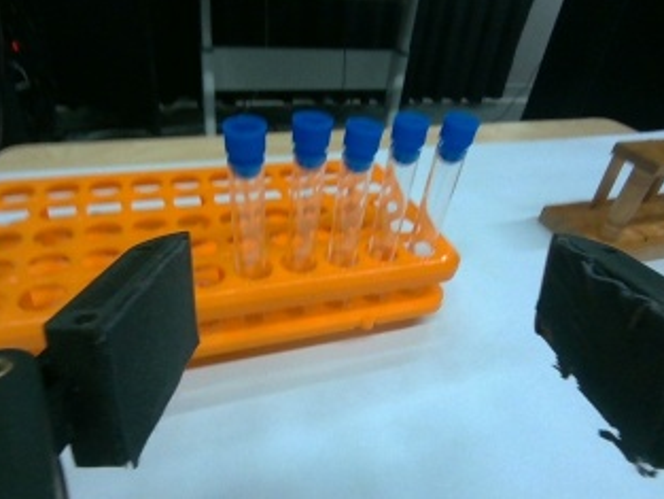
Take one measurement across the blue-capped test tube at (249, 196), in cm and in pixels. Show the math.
Physical span ≈ 1.4 cm
Endpoints: (231, 196), (265, 196)
Span in pixels = 265 - 231 = 34 px
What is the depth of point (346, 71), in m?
1.832
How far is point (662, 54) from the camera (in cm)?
114.2
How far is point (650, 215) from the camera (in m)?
0.381
